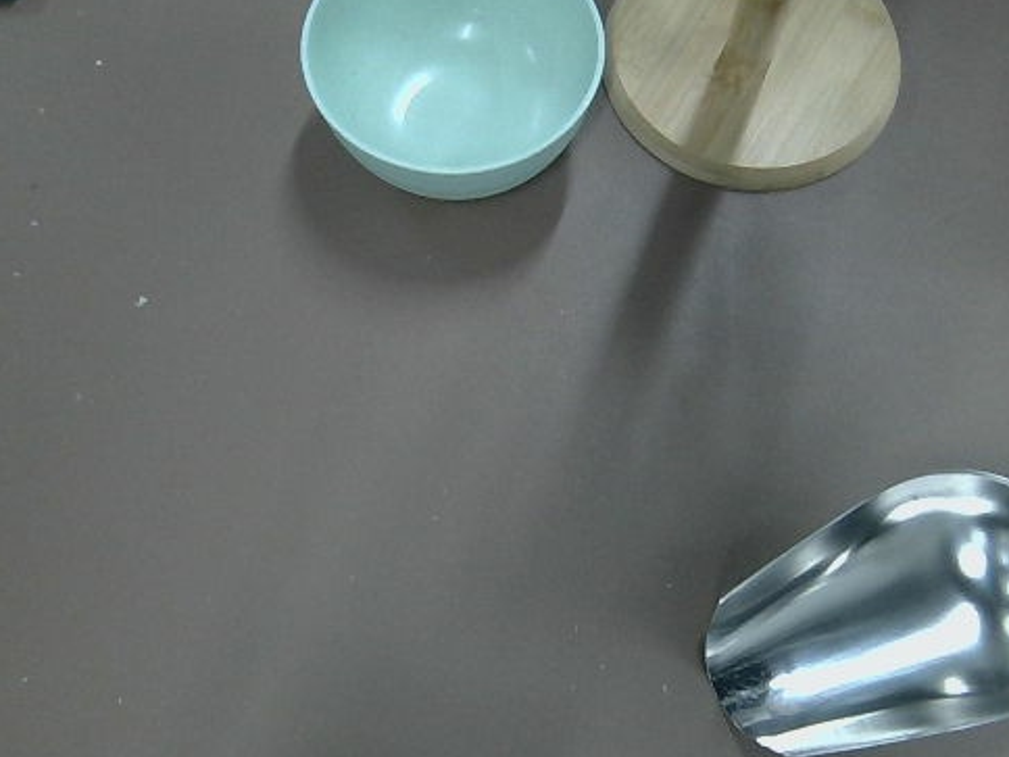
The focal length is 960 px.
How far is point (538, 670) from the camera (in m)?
0.402
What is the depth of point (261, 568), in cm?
41.3
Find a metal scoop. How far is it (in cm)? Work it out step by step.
Location: (932, 612)
Edges: (931, 476), (980, 722)
Size in pixels = sqrt((980 - 931)^2 + (722 - 476)^2) = 251 px
Real size: about 9.7 cm
Depth = focal length * real size / size in pixels = 960 * 9.7 / 251 = 37.1 cm
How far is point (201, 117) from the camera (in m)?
0.479
